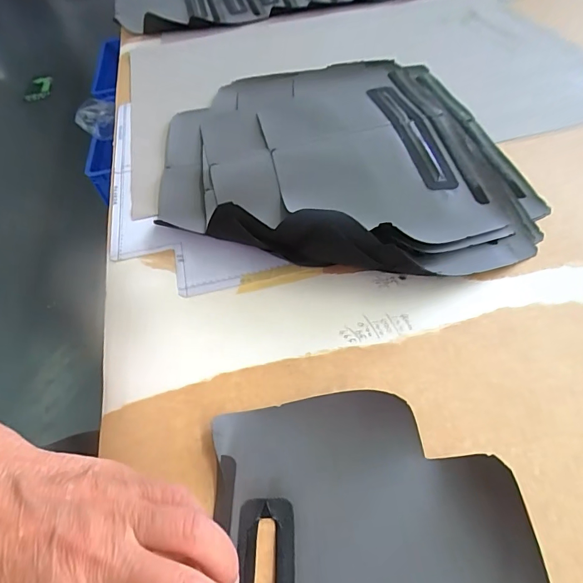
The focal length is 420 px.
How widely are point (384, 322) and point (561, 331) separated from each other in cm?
11.7

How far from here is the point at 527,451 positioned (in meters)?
0.24

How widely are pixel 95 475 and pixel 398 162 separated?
0.33m

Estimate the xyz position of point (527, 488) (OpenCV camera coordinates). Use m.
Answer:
(0.128, 0.106, 0.228)

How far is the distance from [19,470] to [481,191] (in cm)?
36.8

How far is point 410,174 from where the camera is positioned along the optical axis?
36.2 cm

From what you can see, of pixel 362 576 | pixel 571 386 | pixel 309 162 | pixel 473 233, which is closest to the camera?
pixel 362 576

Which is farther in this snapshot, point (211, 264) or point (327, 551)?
point (211, 264)

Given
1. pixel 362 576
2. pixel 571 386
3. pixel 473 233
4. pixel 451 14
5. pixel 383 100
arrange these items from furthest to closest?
pixel 451 14
pixel 383 100
pixel 473 233
pixel 571 386
pixel 362 576

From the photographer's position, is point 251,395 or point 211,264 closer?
point 251,395

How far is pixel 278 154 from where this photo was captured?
1.316 ft

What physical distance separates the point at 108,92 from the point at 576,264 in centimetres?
168.6

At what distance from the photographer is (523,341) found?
0.930 ft

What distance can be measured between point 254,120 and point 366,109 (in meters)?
0.12

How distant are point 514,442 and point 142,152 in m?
0.42

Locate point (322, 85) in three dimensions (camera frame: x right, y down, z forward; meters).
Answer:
(0.035, -0.235, 0.484)

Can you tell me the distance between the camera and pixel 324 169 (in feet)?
1.25

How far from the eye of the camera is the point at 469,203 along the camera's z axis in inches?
13.72

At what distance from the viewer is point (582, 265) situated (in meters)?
0.32

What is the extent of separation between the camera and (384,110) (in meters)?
0.43

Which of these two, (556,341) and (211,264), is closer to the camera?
(556,341)

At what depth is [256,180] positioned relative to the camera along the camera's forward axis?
15.20 inches

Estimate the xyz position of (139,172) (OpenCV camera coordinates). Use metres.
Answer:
(-0.152, -0.119, 0.423)
